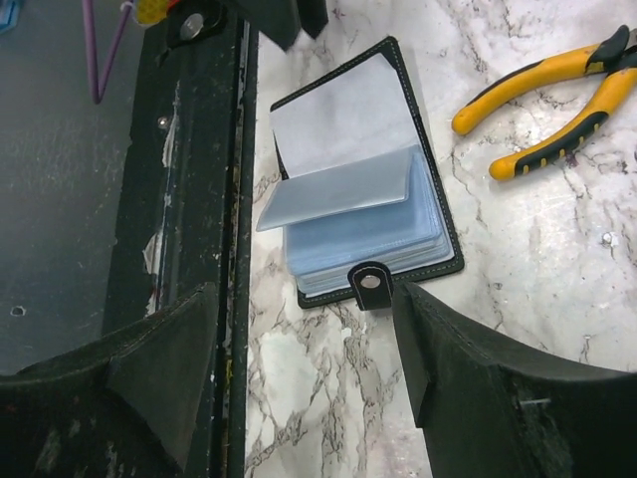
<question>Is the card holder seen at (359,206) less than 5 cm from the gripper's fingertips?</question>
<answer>no</answer>
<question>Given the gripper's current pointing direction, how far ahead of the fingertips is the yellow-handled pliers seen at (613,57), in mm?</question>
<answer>118 mm</answer>
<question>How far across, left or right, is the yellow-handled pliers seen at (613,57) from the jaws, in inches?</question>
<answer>6.2 in right</answer>
